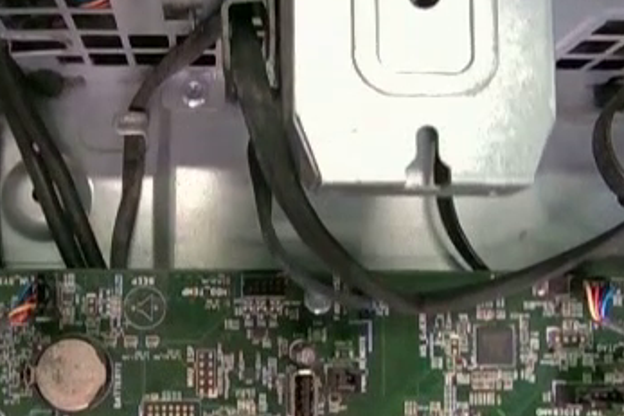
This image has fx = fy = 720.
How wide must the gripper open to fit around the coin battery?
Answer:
About 2.2 centimetres.
